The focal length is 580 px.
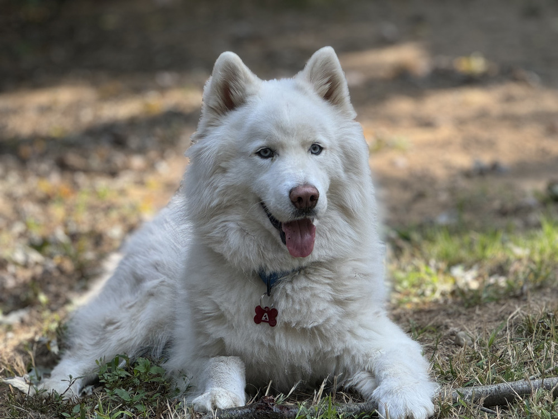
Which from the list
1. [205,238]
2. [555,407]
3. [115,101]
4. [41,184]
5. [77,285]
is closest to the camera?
[555,407]

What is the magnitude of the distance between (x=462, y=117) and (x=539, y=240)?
390cm

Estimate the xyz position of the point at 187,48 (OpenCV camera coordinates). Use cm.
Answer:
(-168, -295, 1068)

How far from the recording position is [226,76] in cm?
313

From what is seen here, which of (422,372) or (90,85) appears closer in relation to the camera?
(422,372)

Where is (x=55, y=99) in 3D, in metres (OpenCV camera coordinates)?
(-3.59, -1.77, 9.31)

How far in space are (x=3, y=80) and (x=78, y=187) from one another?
165 inches

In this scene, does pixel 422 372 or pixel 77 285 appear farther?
pixel 77 285

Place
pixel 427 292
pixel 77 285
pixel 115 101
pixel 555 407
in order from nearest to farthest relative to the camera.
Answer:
pixel 555 407 < pixel 427 292 < pixel 77 285 < pixel 115 101

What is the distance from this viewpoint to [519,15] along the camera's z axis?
11.2 meters

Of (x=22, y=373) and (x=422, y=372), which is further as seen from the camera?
(x=22, y=373)

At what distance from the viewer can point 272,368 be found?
2.99 metres

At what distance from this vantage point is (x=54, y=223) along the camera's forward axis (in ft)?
20.2

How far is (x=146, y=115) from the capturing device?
8.89 meters

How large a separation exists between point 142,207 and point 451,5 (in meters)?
8.49

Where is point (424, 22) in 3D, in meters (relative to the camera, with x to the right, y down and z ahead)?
(2.81, -3.60, 11.16)

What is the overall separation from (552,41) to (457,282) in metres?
7.62

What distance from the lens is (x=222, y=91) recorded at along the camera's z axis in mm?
3176

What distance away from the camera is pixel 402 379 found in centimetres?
274

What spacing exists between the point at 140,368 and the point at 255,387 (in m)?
0.64

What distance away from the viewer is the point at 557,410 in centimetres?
255

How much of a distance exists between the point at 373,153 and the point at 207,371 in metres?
5.14

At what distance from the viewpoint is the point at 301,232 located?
292 centimetres
